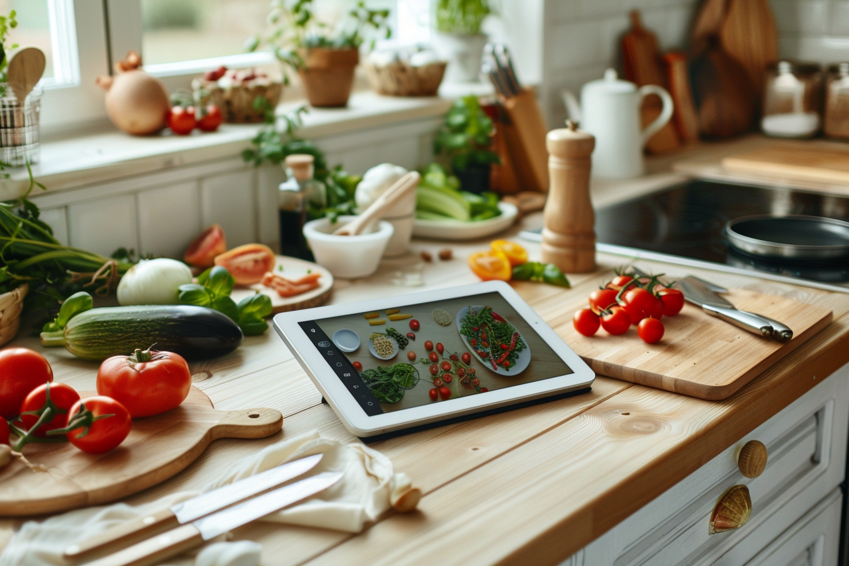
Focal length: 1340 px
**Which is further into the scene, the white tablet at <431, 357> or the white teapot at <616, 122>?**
white teapot

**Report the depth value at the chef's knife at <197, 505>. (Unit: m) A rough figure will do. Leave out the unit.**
1.0

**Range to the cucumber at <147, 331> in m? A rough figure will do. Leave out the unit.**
1.2

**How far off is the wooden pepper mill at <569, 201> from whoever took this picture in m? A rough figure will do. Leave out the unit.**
1.5

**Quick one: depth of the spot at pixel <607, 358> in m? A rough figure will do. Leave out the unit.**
1.2

